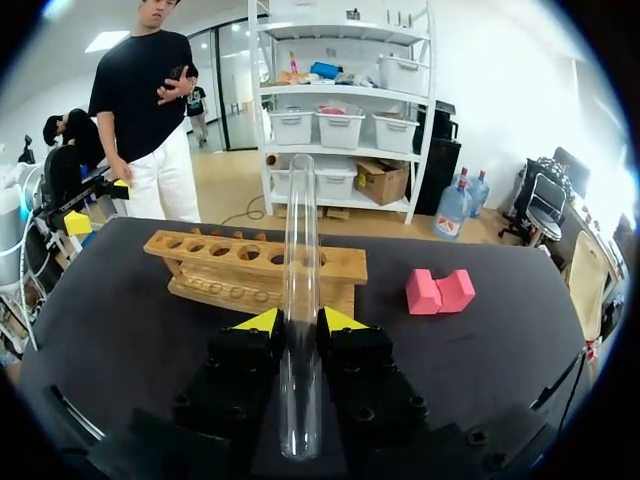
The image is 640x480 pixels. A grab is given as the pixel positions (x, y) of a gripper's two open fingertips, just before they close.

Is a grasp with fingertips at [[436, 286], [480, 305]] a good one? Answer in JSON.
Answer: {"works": false, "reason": "slips"}

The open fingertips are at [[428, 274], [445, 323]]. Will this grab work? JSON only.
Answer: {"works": true}

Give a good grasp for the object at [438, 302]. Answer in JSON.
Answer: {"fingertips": [[438, 275], [455, 320]]}

